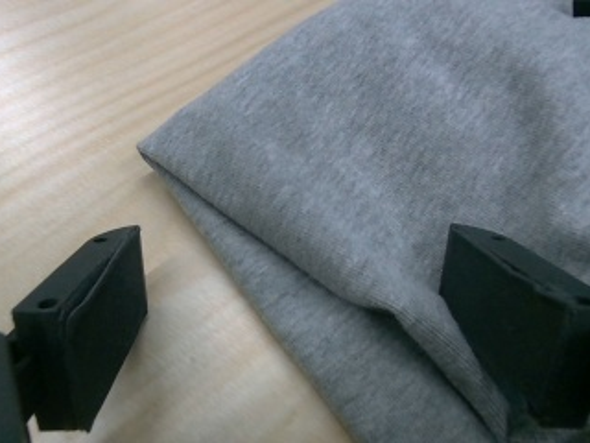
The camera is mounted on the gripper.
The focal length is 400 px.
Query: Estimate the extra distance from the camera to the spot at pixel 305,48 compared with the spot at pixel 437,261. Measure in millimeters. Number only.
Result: 29
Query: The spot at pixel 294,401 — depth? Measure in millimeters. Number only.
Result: 96
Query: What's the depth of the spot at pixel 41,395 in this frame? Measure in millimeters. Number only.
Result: 58
